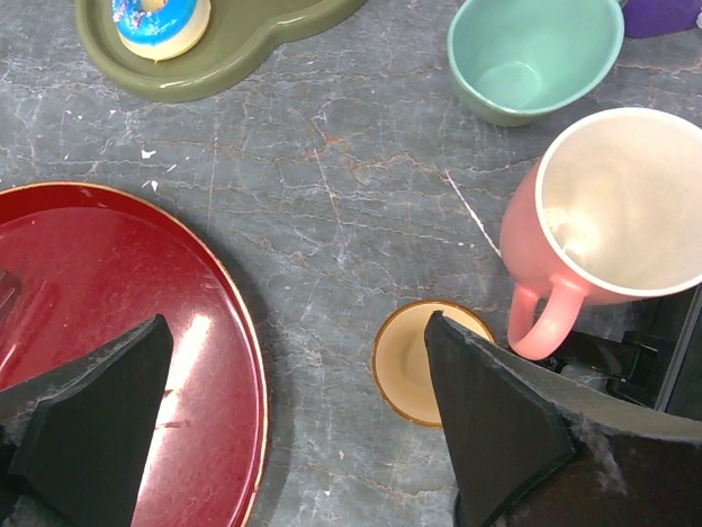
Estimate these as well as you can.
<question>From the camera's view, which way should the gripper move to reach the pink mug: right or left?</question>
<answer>right</answer>
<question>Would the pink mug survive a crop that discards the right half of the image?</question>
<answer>no</answer>
